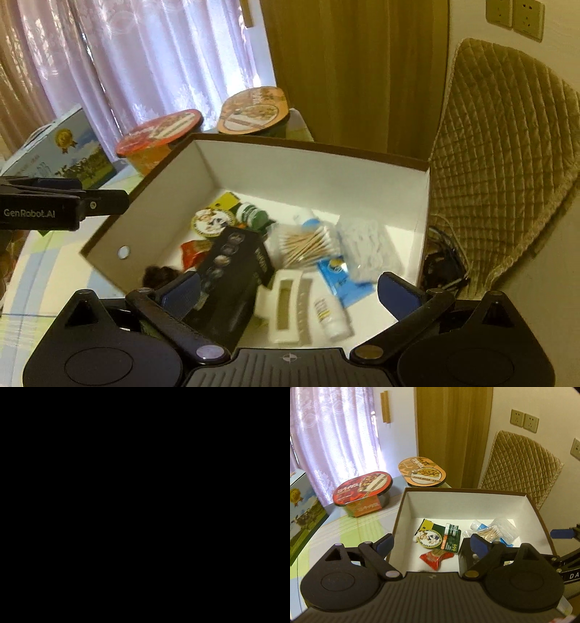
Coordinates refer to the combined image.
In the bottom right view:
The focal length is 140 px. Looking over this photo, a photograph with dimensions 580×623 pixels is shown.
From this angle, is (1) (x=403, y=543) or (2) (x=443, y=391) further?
(2) (x=443, y=391)

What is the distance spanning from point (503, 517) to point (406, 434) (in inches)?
21.52

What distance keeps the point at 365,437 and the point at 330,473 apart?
0.493 m

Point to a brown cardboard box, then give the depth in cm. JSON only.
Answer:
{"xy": [471, 503], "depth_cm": 35.4}

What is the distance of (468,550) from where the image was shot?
0.816 feet

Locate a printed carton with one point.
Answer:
(303, 514)

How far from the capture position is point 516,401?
0.468 metres

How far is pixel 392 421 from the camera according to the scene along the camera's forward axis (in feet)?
2.225

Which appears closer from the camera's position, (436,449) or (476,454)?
(436,449)

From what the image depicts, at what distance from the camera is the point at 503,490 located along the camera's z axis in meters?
0.735

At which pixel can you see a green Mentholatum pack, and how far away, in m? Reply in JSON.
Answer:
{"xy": [440, 536], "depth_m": 0.351}

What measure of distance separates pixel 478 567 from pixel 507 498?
0.330 metres

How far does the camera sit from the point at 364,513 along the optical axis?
40.8 centimetres

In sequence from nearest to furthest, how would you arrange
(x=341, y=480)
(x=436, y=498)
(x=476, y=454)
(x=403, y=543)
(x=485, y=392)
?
(x=403, y=543) < (x=436, y=498) < (x=485, y=392) < (x=476, y=454) < (x=341, y=480)

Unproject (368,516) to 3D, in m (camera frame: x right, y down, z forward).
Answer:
(-0.214, 0.046, 0.411)

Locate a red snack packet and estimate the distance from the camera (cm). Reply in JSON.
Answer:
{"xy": [436, 556], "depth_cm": 28.7}

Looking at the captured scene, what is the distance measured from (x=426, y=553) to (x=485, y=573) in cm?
25.4

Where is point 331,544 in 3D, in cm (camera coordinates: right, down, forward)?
(-32.0, 13.2, 32.2)

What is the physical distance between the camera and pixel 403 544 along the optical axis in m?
0.305

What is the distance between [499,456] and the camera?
26.88 inches

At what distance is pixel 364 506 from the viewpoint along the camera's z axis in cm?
37.9
